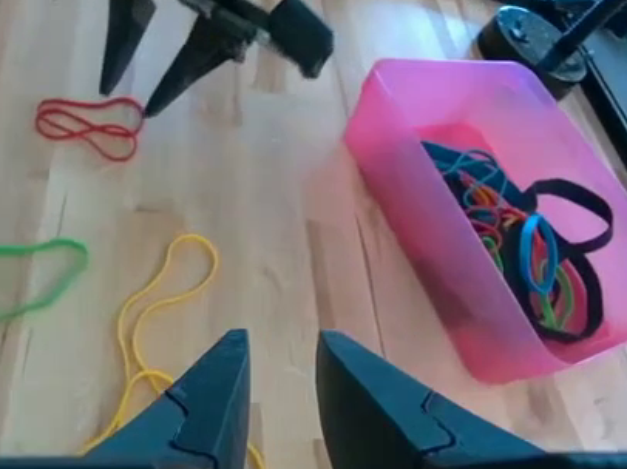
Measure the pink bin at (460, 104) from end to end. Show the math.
Actual span ≈ 26.3 cm
Opposite edges: (437, 61), (598, 354)
Span in pixels = √((598 - 437)² + (354 - 61)²) = 334 px
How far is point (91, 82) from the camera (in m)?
0.37
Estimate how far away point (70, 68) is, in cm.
37.0
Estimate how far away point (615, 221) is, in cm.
40.4
